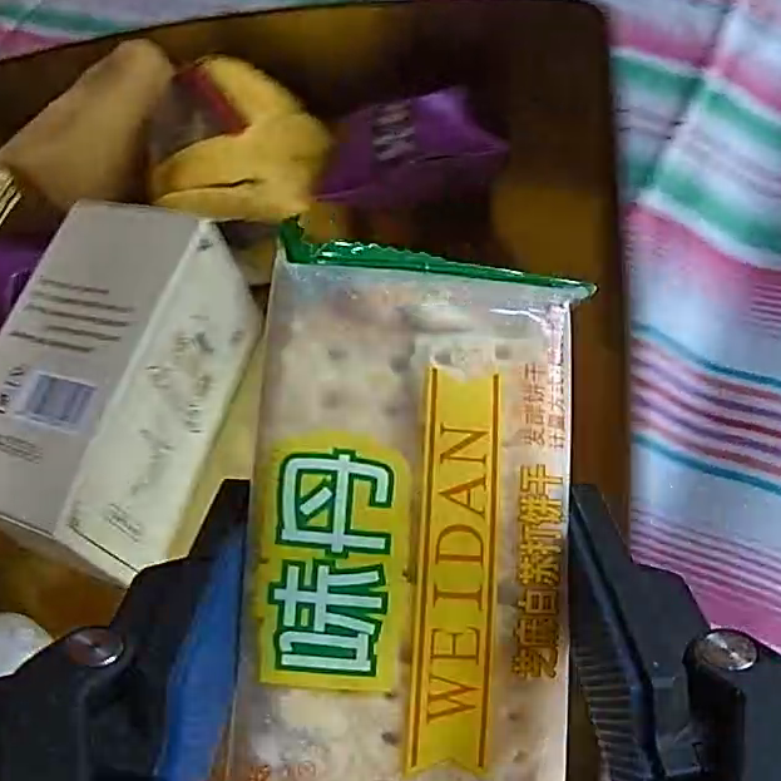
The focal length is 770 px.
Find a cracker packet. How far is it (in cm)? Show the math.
Pixel: (410, 569)
Edges: (249, 554), (565, 573)
Size in the image = √((565 − 249)² + (573 − 554)²) = 317 px
Actual size ≈ 4.6 cm
Distance from the camera = focal length × actual size ÷ size in the image = 770 × 4.6 ÷ 317 = 11.2 cm
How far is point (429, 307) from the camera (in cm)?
11.8
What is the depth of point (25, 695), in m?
0.068
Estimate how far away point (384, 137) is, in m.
0.223
